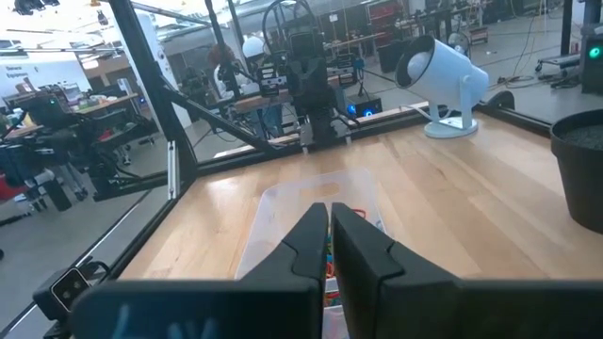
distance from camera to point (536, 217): 34.9 centimetres.
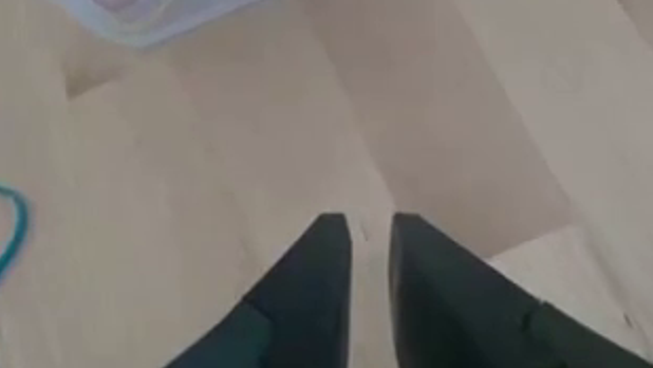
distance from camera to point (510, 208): 21.0 centimetres.
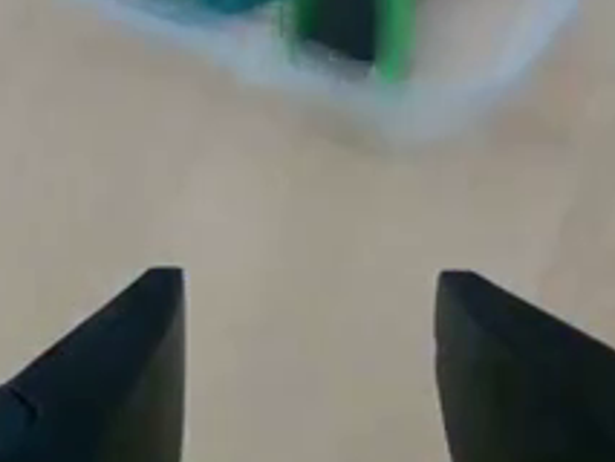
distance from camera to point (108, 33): 25.8 centimetres.
